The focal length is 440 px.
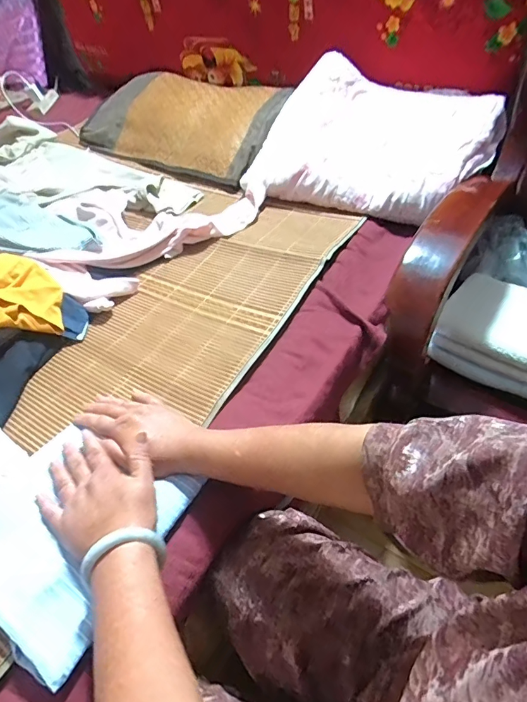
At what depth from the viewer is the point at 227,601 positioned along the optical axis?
457mm

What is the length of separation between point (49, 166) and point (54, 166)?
18mm

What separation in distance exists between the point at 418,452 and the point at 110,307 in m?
0.58

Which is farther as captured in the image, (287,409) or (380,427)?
(287,409)

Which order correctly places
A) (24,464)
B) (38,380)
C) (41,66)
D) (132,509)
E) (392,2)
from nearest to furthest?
1. (132,509)
2. (24,464)
3. (38,380)
4. (392,2)
5. (41,66)

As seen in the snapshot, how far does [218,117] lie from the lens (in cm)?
106.2

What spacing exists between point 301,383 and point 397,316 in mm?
156

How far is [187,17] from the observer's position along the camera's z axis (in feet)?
3.81

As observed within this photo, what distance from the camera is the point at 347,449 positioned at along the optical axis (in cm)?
37.2

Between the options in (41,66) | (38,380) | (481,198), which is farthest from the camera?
(41,66)

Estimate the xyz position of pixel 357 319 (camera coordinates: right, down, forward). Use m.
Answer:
(0.144, -0.048, 0.669)

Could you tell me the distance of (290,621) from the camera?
0.44 m

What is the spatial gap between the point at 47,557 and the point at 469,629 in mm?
388

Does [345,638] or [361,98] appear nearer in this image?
[345,638]

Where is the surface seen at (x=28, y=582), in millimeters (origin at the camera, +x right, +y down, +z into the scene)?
(-228, 224, 424)

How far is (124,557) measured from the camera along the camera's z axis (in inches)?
15.23

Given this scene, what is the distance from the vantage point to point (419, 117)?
0.89m

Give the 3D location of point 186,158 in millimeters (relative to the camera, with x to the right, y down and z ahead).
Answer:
(-185, -465, 1056)

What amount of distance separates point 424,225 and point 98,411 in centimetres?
51.6

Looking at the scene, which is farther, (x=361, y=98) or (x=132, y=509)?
(x=361, y=98)

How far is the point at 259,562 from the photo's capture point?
459mm

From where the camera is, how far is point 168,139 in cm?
110.4

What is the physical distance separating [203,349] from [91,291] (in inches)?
9.28
